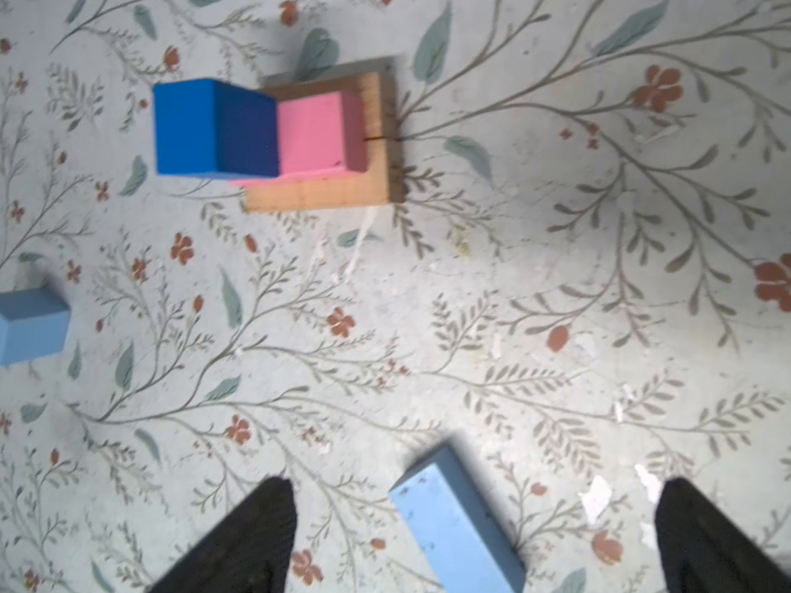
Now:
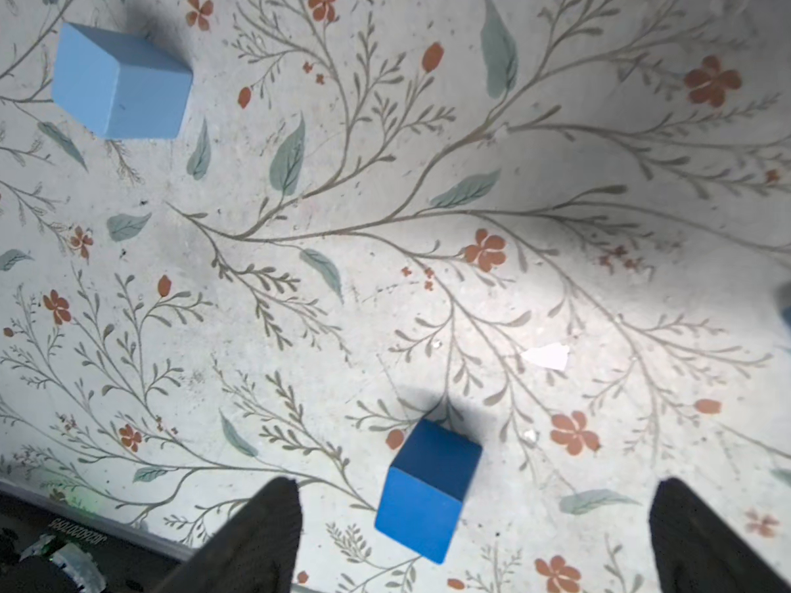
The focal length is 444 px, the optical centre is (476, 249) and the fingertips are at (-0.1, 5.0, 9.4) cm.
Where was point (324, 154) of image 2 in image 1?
[144, 363]
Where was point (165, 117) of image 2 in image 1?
[49, 342]
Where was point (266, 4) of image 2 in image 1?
[109, 269]
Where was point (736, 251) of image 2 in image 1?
[372, 431]
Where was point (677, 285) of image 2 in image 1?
[346, 454]
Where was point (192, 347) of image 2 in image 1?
[72, 503]
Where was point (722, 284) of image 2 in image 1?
[369, 453]
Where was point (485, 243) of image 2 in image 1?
[238, 425]
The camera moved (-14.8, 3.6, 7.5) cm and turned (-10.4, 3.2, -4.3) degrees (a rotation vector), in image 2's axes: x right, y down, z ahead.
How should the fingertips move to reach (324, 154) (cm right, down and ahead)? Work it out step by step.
In image 1: (144, 363)
Lens distortion: small
Corrected for the turn = (144, 363) rotated by (10.4, -3.2, 4.3) degrees = (108, 257)
Parallax in x = 108 - 324 = -216 px
Pixels from centre = 108 - 476 = -368 px
Depth = (focal length * move right - pixels from centre * move ahead) / parallax = (444 * (-14.8) - (-368) * 7.5) / (-216) = (-6571.2 - (-2760)) / (-216) = -3811.2 / (-216) = 17.6 cm
Right of the camera ~ -6.0 cm
Down from the camera ~ -3.5 cm
Offset = (right, down, depth) - fingertips = (-6.0, -3.5, 17.6) - (-0.1, 5.0, 9.4) = (-5.9, -8.5, 8.2) cm
Is that point where the fingertips would close? no
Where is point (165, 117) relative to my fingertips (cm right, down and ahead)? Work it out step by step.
In image 1: (49, 342)
Lens distortion: small
Corrected for the turn = (49, 342) rotated by (10.4, -3.2, 4.3) degrees = (3, 229)
Parallax in x = 3 - 165 = -162 px
Pixels from centre = 3 - 476 = -473 px
Depth = (focal length * move right - pixels from centre * move ahead) / parallax = (444 * (-14.8) - (-473) * 7.5) / (-162) = (-6571.2 - (-3547.5)) / (-162) = -3023.7 / (-162) = 18.7 cm
Right of the camera ~ -13.2 cm
Down from the camera ~ -5.2 cm
Offset = (right, down, depth) - fingertips = (-13.2, -5.2, 18.7) - (-0.1, 5.0, 9.4) = (-13.1, -10.2, 9.3) cm
Is that point where the fingertips would close? no
